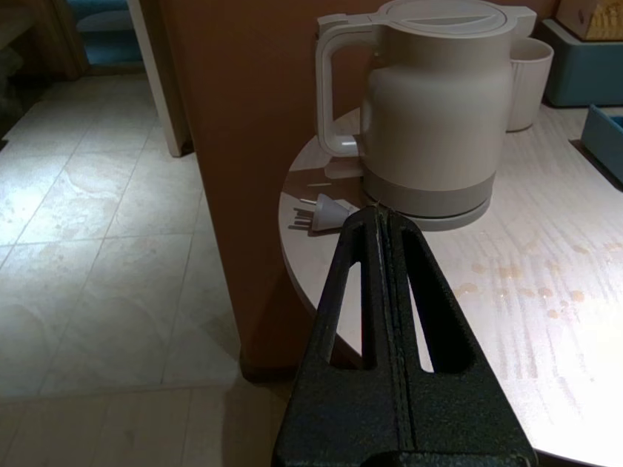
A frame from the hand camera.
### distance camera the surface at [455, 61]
approximately 0.393 meters

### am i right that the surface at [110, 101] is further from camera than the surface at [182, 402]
yep

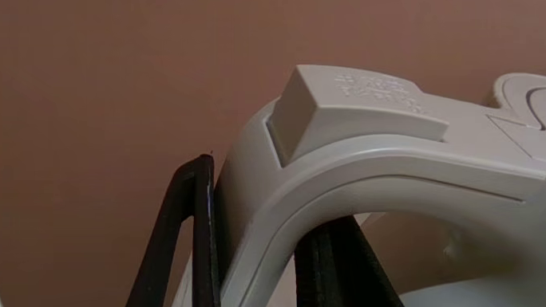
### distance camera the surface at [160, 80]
approximately 0.435 meters

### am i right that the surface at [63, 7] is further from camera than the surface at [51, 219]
nope

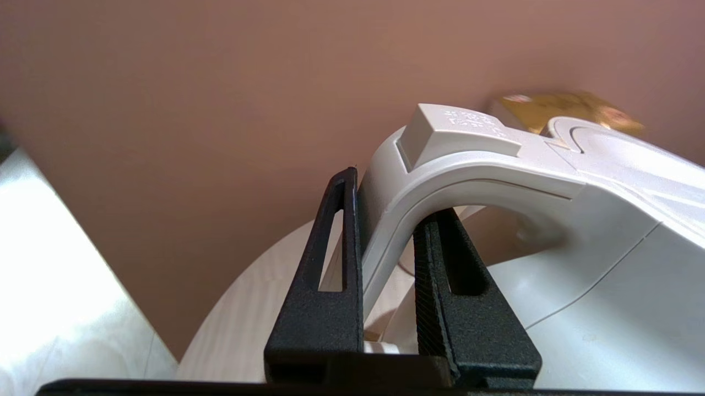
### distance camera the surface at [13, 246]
approximately 1.456 meters

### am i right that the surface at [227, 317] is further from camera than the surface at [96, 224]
nope

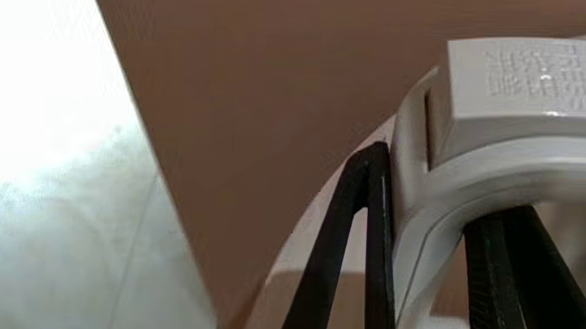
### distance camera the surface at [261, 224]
approximately 0.687 meters

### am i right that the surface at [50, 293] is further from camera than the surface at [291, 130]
yep

